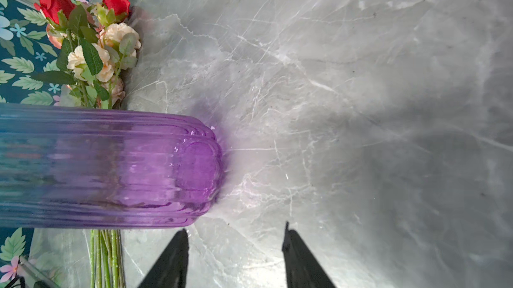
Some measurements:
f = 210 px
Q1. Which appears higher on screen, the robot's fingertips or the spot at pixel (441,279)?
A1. the robot's fingertips

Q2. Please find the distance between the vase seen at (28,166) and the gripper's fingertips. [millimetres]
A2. 155

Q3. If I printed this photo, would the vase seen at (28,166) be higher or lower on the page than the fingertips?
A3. higher

